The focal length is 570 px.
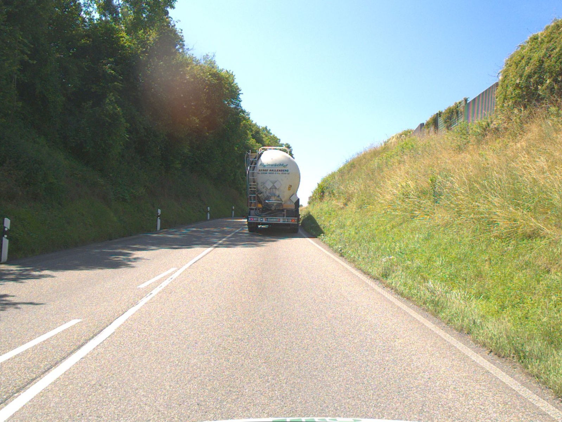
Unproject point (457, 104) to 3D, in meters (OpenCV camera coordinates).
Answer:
(10.72, -6.13, 34.33)

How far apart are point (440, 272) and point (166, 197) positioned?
28.2m

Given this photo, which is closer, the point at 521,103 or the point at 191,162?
the point at 521,103

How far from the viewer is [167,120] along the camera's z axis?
35.8 meters

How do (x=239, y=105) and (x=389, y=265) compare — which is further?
(x=239, y=105)

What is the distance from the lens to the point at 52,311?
8159 mm

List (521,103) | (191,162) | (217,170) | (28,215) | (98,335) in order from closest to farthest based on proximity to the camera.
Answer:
(98,335)
(28,215)
(521,103)
(191,162)
(217,170)

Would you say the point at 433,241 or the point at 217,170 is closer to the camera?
the point at 433,241

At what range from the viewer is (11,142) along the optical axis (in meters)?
20.3

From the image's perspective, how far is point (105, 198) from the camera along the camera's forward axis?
2582 centimetres

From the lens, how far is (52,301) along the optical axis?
28.8ft

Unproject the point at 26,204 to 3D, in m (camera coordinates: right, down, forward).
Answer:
(-8.28, -0.20, 18.58)

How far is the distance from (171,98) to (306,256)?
69.9 ft

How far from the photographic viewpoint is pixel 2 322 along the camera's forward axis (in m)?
7.23

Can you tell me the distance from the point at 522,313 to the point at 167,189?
104ft

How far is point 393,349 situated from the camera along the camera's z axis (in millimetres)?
6323

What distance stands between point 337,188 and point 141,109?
1228 cm

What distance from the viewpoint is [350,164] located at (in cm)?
3651

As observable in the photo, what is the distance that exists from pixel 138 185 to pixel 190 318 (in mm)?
23659

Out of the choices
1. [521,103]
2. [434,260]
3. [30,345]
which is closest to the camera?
[30,345]

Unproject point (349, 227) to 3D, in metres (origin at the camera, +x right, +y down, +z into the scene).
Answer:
(2.96, 0.68, 24.53)

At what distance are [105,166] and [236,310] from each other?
21777 millimetres

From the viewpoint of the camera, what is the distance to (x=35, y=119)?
85.1ft
